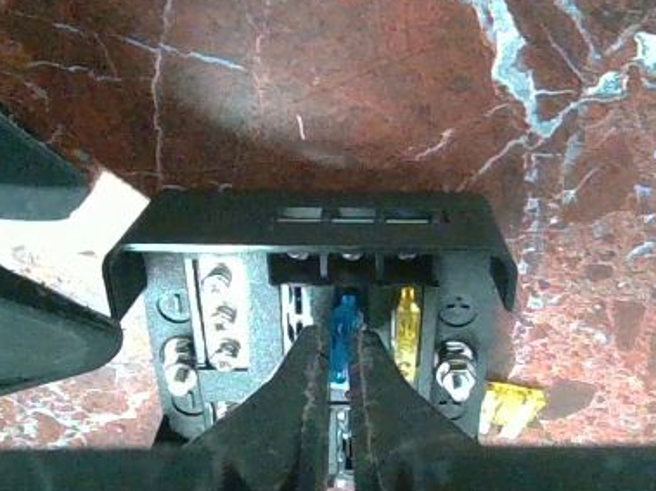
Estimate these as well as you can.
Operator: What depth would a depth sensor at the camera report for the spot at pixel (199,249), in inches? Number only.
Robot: 5.5
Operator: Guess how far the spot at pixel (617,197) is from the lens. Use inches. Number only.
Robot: 6.5
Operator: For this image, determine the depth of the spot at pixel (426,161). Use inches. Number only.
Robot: 6.5
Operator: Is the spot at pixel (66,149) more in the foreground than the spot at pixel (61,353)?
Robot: no
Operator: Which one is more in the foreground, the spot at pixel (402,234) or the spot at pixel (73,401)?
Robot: spot at pixel (402,234)
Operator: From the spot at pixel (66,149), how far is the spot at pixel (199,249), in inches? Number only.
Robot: 2.1
